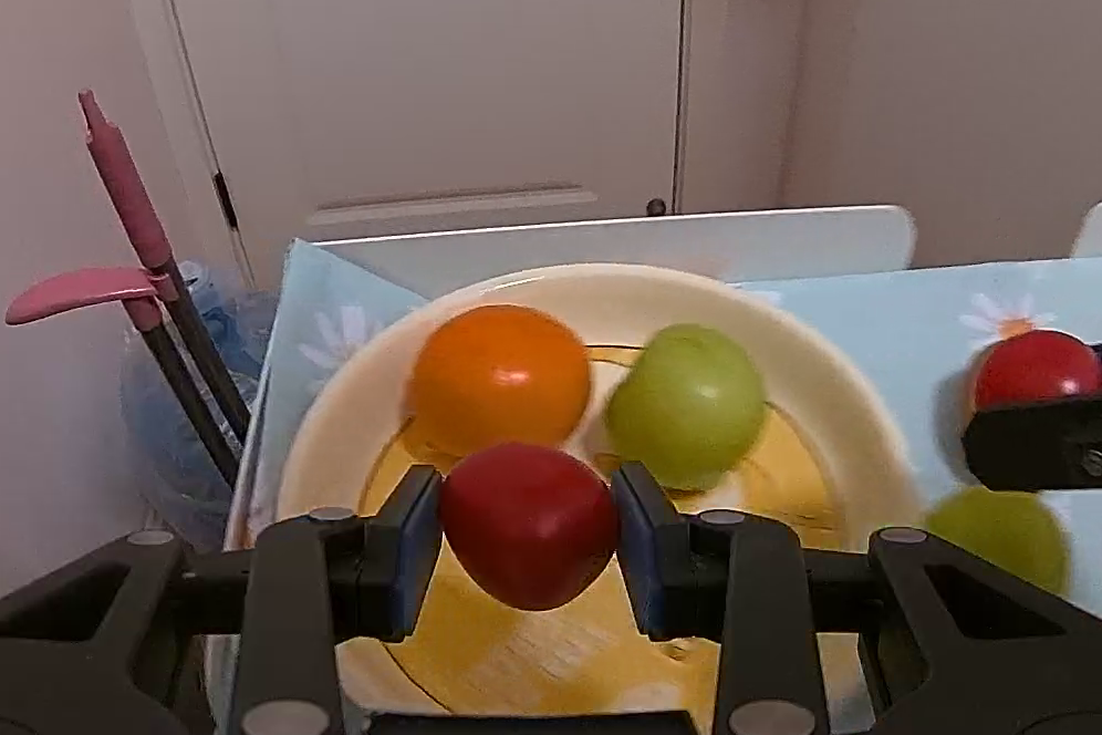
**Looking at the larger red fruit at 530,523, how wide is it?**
Best guess: 3.1 centimetres.

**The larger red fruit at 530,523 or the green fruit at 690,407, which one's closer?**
Looks like the larger red fruit.

